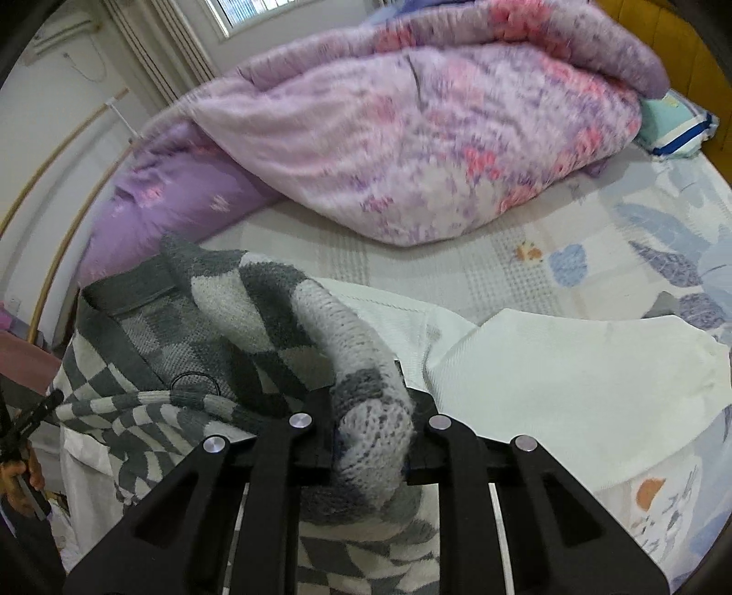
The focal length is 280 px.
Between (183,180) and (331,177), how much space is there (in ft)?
1.205

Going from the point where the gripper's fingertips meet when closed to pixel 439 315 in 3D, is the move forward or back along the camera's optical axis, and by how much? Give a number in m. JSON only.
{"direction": "forward", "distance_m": 0.174}

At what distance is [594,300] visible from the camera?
0.882ft

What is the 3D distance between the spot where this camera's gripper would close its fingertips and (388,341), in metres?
0.166

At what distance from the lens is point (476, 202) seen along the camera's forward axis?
0.331 m

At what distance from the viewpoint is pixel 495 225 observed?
35.8 cm

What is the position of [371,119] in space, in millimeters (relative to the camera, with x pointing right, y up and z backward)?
(15, 268, -361)

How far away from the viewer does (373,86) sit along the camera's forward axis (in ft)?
1.196

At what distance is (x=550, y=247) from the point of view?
0.320m

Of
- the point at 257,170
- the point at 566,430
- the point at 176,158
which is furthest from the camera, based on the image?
the point at 176,158

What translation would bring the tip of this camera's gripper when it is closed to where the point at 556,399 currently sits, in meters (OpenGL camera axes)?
(0.195, -0.065, -0.092)

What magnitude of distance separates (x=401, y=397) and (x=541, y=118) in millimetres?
423

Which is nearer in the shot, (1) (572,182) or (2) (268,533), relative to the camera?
(2) (268,533)

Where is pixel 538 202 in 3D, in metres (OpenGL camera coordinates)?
(0.275, 0.149, -0.357)

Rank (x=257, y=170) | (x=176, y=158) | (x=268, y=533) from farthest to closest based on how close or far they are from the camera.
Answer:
(x=176, y=158) → (x=257, y=170) → (x=268, y=533)

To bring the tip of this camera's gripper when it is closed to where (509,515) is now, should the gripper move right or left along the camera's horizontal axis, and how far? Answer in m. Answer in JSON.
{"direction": "right", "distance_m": 0.037}

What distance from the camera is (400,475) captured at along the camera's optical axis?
66 millimetres

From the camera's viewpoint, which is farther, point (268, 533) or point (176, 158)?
point (176, 158)

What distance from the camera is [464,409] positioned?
0.245 meters

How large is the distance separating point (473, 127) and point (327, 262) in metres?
0.277

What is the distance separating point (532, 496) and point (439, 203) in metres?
0.341

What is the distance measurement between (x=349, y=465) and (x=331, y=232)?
0.370 meters

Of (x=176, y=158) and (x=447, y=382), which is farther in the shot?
(x=176, y=158)

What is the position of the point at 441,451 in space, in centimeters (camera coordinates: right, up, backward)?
(2.2, -4.3, -6.9)

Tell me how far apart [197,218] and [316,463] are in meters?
0.537

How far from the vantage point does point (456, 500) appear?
47 mm

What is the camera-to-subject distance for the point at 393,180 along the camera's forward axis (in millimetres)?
350
